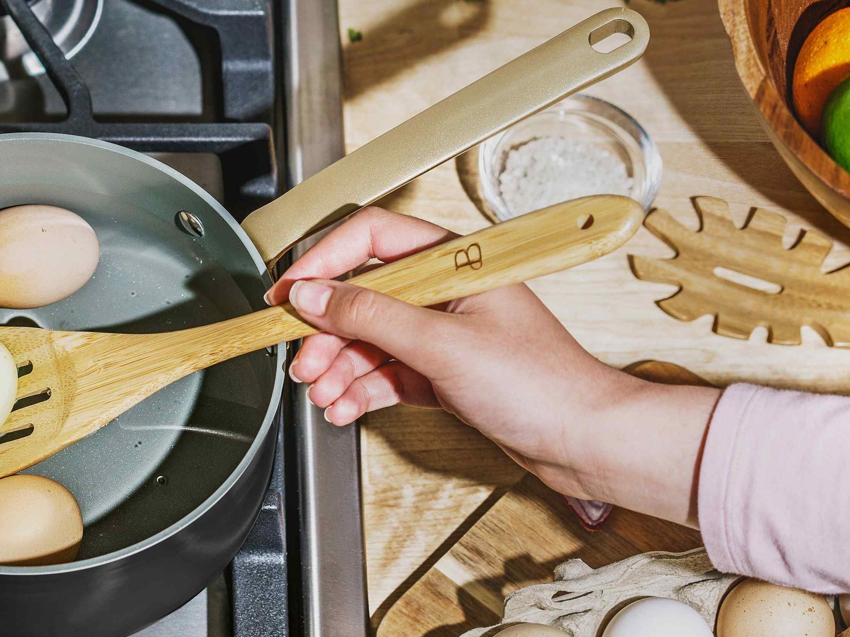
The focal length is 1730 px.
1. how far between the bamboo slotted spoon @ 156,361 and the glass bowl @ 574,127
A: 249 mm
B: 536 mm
A: 249 mm
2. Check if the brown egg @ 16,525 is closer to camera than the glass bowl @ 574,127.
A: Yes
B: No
A: Yes
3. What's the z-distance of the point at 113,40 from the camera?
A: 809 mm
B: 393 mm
A: 809 mm
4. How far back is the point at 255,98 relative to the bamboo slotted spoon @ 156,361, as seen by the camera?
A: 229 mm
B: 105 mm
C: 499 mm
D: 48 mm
B: 105 mm
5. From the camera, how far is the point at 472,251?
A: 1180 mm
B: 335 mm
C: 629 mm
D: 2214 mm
C: 629 mm
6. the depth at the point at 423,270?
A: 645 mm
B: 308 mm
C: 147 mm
A: 645 mm
